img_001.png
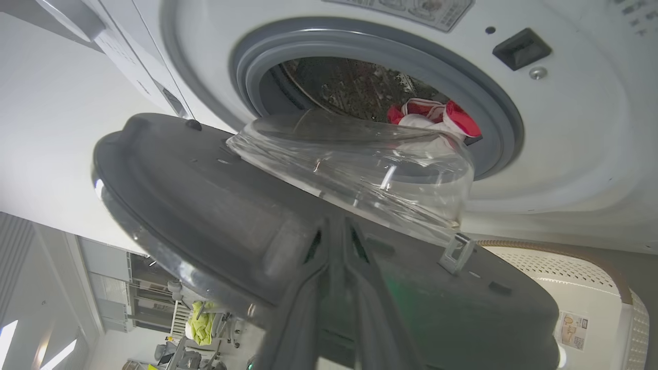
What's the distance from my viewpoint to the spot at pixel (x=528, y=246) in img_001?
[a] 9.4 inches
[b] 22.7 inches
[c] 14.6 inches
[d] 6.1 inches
[c]
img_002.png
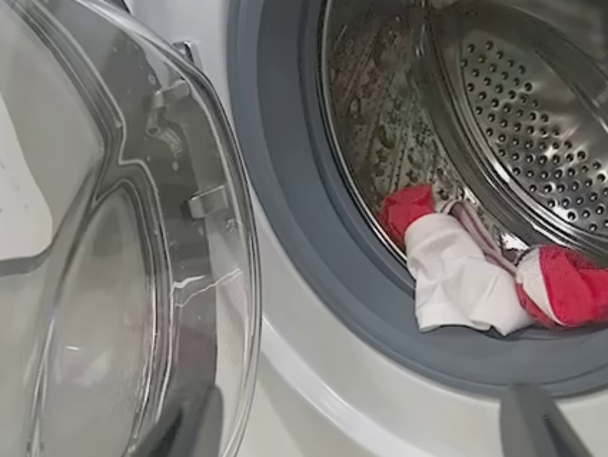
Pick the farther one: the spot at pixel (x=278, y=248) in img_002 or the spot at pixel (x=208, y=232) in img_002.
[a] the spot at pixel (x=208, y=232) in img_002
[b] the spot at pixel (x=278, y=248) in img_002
[b]
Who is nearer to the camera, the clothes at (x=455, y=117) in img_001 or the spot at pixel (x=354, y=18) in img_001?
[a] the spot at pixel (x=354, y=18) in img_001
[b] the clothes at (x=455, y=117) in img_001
[a]
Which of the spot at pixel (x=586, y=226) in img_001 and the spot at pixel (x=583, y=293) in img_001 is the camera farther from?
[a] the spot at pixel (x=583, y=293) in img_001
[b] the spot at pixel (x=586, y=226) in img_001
[a]
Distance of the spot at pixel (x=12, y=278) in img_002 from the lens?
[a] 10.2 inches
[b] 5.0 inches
[a]
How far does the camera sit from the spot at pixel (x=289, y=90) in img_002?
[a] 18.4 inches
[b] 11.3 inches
[a]
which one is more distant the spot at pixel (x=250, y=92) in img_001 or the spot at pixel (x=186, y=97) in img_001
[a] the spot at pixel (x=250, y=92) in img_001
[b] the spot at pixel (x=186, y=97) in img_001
[b]
